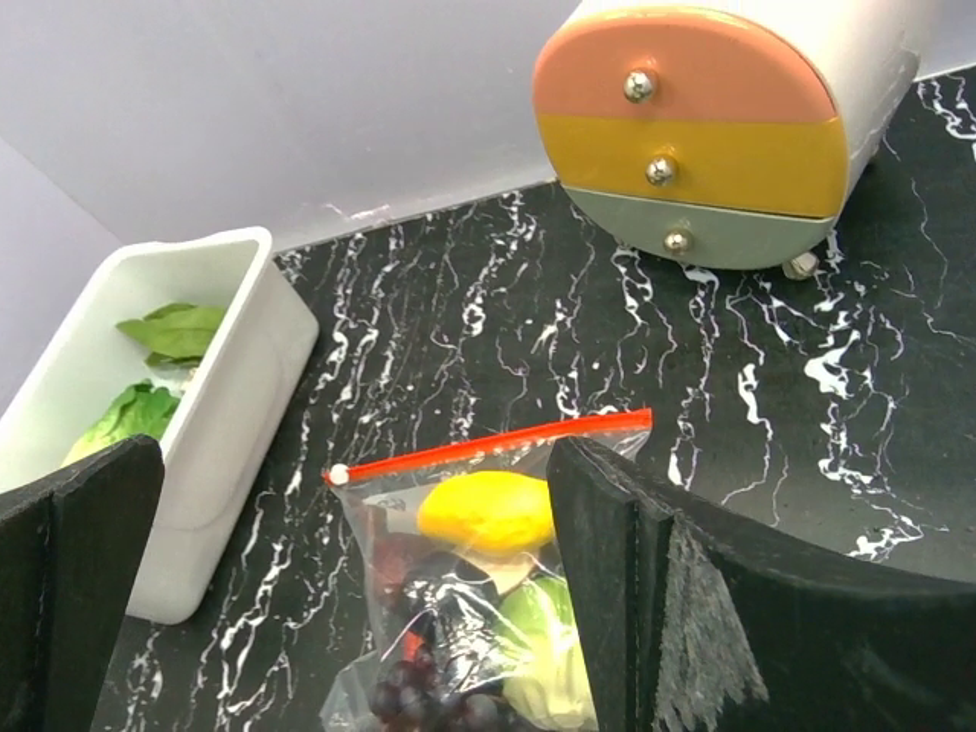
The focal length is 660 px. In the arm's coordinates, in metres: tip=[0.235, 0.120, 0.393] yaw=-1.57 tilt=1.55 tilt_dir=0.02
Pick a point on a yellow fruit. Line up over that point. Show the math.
Yellow fruit: pixel (485, 510)
Where the gripper would land: (676, 725)
Error right in the picture ≈ -0.082 m
Error up in the picture ≈ 0.136 m
Picture right, in the arm's axes = (cos(yaw), sin(yaw)) = (cos(-1.57), sin(-1.57)) = (0.001, -1.000)
Picture up, in the arm's axes = (-sin(yaw), cos(yaw)) = (1.000, 0.001)
Move = error right * picture right + error up * picture up = -0.082 * (0.001, -1.000) + 0.136 * (1.000, 0.001) = (0.136, 0.082) m
New position = tip + move = (0.235, 0.120) + (0.136, 0.082) = (0.371, 0.202) m
Length of the move = sqrt(0.136^2 + 0.082^2) = 0.159 m
Lined up before moving (within 0.02 m)? 0.159 >= 0.02, so no
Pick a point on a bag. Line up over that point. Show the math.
Bag: pixel (471, 667)
Where the gripper would land: (676, 725)
Error right in the picture ≈ -0.099 m
Error up in the picture ≈ 0.030 m
Picture right, in the arm's axes = (cos(yaw), sin(yaw)) = (cos(-1.57), sin(-1.57)) = (0.001, -1.000)
Picture up, in the arm's axes = (-sin(yaw), cos(yaw)) = (1.000, 0.001)
Move = error right * picture right + error up * picture up = -0.099 * (0.001, -1.000) + 0.030 * (1.000, 0.001) = (0.030, 0.099) m
New position = tip + move = (0.235, 0.120) + (0.030, 0.099) = (0.265, 0.219) m
Length of the move = sqrt(0.030^2 + 0.099^2) = 0.103 m
Lined up before moving (within 0.02 m)? 0.103 >= 0.02, so no
